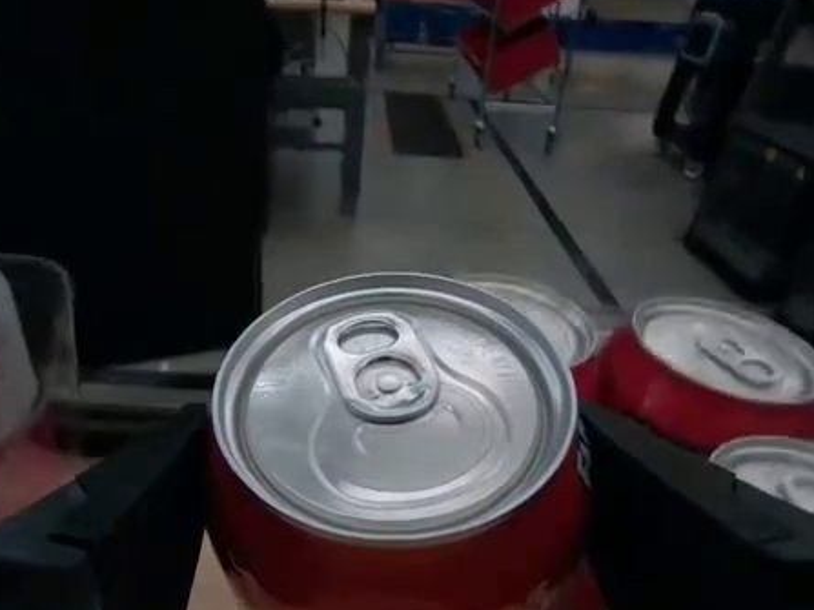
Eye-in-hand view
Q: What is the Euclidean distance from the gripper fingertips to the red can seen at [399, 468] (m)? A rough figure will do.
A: 0.03m.
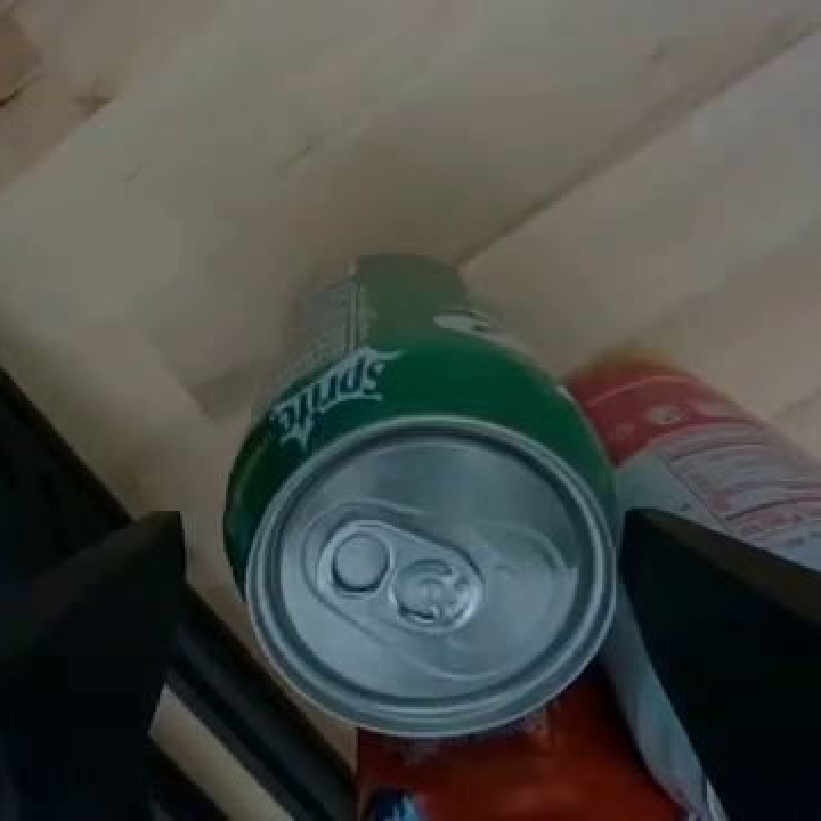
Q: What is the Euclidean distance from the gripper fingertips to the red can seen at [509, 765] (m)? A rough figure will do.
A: 0.06m.
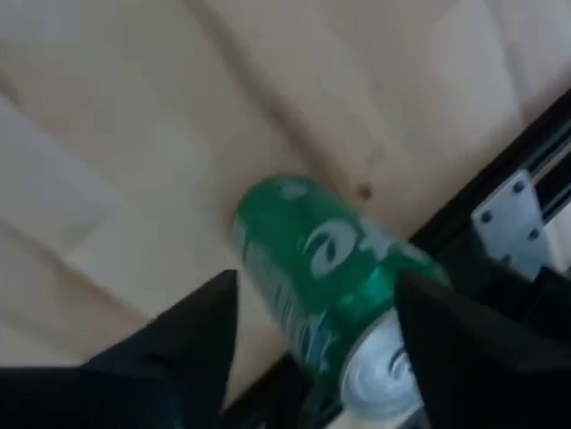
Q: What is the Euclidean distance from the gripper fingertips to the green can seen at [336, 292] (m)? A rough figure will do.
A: 0.03m.
